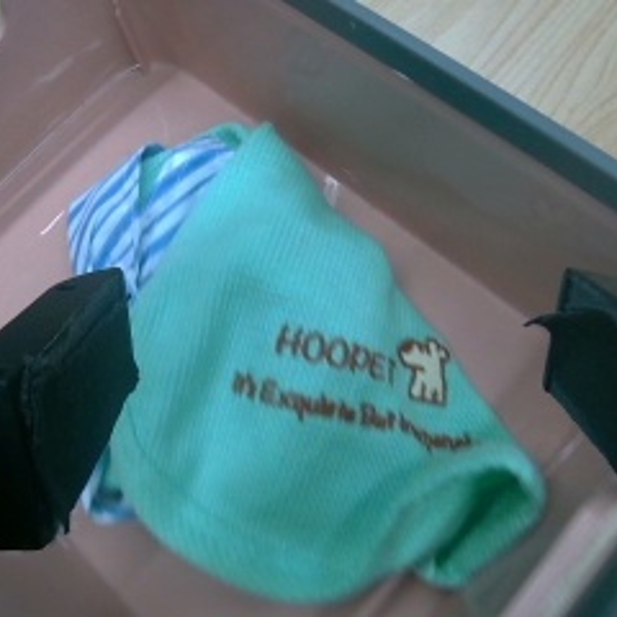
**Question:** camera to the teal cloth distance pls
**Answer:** Approximately 191 millimeters.

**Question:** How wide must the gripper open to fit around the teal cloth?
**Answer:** Approximately 150 millimeters.

